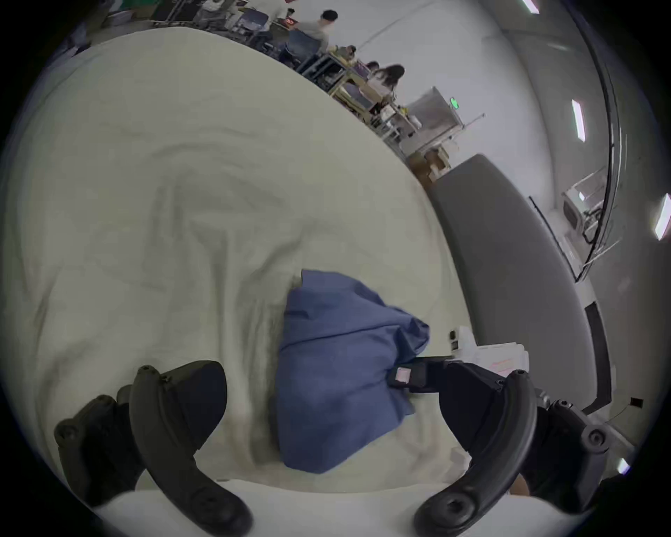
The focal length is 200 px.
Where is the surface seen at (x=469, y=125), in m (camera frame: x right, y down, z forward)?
(4.054, -4.368, 4.044)

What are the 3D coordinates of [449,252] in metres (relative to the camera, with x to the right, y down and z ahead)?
(0.555, -0.080, 0.865)

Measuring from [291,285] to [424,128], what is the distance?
7.177 meters

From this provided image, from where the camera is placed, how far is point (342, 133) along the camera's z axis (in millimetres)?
552

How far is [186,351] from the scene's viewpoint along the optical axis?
0.369 feet

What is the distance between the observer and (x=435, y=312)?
0.448 m

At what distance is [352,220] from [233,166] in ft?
0.695

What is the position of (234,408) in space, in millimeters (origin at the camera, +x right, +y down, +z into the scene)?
(-80, 110, 118)

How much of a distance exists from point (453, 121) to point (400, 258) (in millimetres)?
6831

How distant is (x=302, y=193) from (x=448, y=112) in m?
6.875

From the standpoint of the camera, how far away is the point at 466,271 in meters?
0.798

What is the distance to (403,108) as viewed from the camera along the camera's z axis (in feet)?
7.383

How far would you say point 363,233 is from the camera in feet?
1.154

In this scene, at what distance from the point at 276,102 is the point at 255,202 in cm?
37.0

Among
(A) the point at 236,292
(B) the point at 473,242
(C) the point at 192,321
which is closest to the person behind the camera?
(C) the point at 192,321

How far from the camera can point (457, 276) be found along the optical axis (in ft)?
2.665

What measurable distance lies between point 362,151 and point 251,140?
452 mm

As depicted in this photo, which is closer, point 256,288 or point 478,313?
point 256,288

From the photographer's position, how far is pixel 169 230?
13.5 cm

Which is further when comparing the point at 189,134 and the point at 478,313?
the point at 478,313

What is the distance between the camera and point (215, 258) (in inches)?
6.25

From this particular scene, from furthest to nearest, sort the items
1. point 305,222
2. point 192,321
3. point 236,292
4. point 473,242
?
point 473,242 → point 305,222 → point 236,292 → point 192,321
